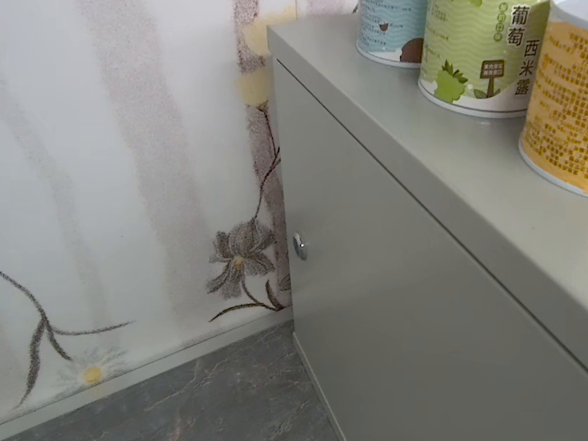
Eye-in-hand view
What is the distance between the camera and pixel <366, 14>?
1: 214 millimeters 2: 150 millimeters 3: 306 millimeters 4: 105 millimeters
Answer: 3
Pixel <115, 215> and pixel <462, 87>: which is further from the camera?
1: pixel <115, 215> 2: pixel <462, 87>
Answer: 1
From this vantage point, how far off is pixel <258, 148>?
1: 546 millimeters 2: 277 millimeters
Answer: 1
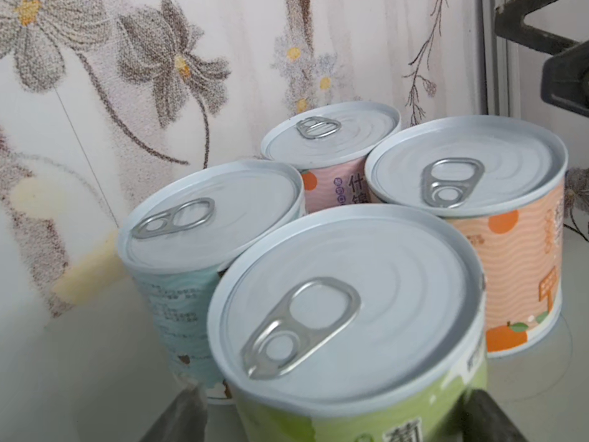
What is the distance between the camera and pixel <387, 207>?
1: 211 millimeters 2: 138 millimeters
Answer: 2
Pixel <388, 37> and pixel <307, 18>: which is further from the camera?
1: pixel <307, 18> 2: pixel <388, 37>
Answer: 2
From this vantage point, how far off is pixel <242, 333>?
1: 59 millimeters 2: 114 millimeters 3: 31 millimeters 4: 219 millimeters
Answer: 2
